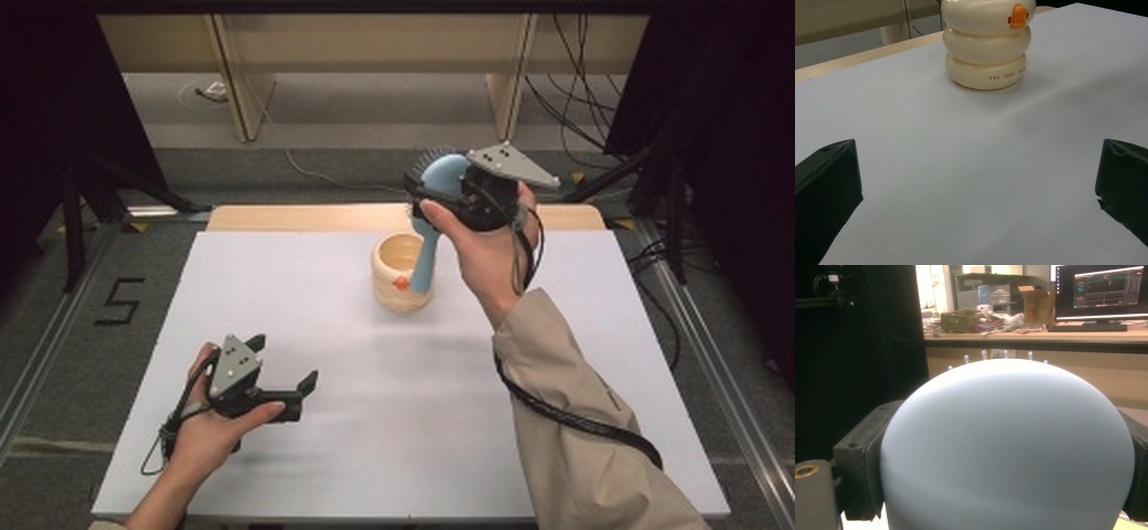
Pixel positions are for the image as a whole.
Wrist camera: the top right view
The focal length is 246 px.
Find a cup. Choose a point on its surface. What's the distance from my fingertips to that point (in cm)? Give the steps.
Where the fingertips would meet: pixel (979, 146), depth ≈ 11.4 cm
Cup: pixel (986, 45), depth ≈ 26.4 cm
Ahead = object depth − fingertip depth = 26.4 − 11.4 = 15.0 cm
Right of the fingertips ≈ 2.0 cm
Down from the fingertips ≈ -9.8 cm
Distance = √(ahead² + right² + down²) = √(15.0² + 2.0² + (-9.8)²) = 18.0 cm
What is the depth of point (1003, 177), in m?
0.203
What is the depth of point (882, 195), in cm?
19.1
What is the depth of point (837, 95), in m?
0.304
